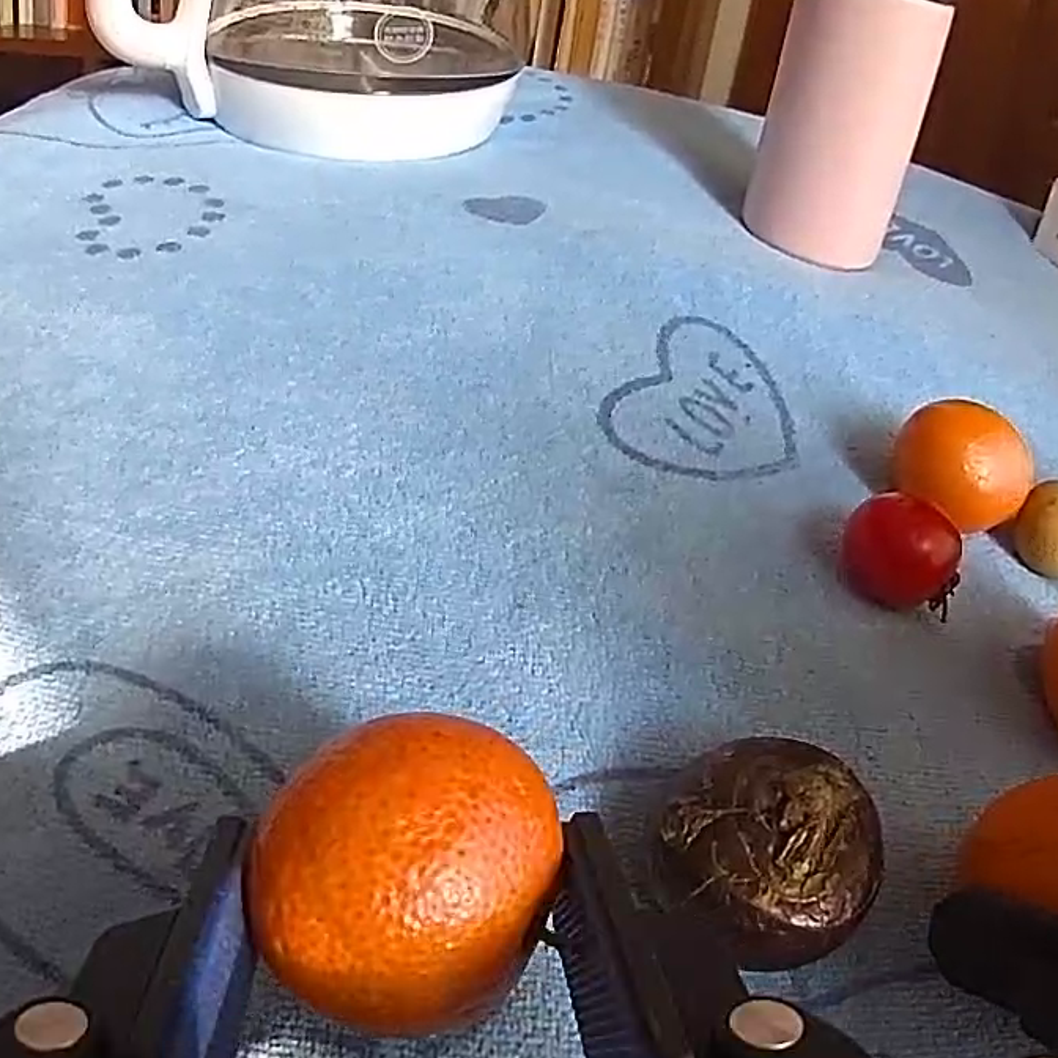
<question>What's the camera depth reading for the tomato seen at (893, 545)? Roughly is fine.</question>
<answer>approximately 21 centimeters</answer>
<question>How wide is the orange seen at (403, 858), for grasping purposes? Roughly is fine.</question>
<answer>approximately 3 centimeters</answer>
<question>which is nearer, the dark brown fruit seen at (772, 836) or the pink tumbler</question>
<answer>the dark brown fruit</answer>
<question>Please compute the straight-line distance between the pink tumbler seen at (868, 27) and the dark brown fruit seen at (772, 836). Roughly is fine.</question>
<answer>approximately 32 centimeters</answer>
